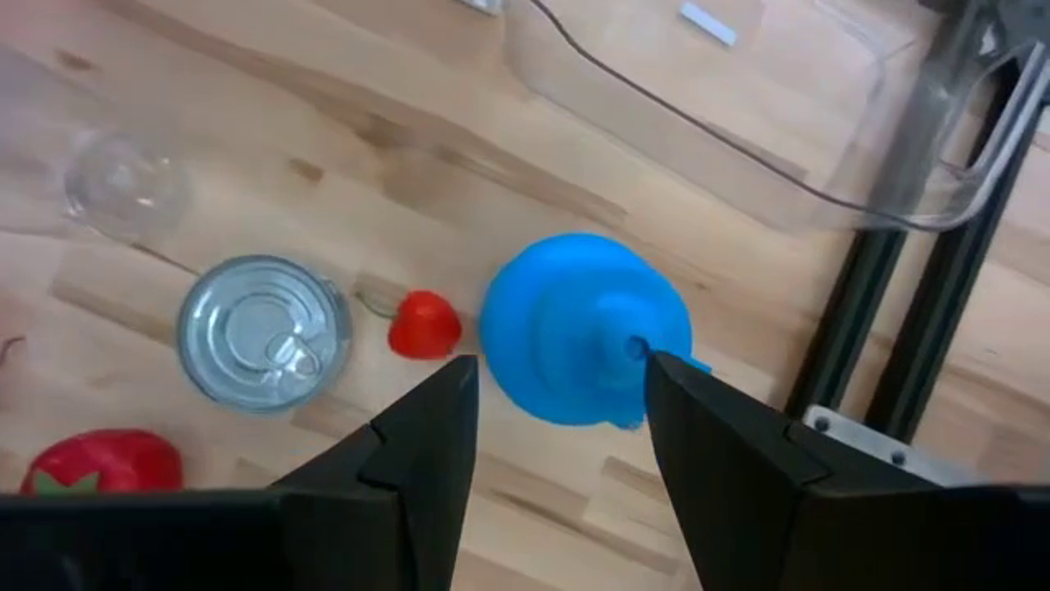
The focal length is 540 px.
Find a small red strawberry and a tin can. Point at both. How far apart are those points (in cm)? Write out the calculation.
Small red strawberry: pixel (424, 335), depth ≈ 29.4 cm
Tin can: pixel (264, 314), depth ≈ 28.4 cm
Difference in the image plane ≈ 8.4 cm
Depth difference = 29.4 − 28.4 = 1.0 cm
Straight-line distance = √(difference in the image plane² + depth difference²) = √(8.4² + 1.0²) = 8.5 cm
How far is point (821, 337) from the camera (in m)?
0.344
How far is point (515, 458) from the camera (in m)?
0.326
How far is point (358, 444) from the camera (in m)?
0.068
